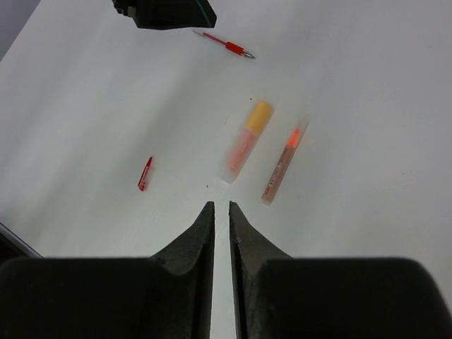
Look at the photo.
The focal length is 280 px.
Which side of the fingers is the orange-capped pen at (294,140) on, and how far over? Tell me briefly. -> For the orange-capped pen at (294,140): 92 mm to the right.
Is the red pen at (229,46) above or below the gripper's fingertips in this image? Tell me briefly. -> In the image, the red pen at (229,46) is above the gripper's fingertips.
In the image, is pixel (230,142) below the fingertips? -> No.
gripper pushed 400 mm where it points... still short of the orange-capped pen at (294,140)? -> no
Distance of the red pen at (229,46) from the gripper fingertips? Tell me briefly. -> My estimate: 340 mm.
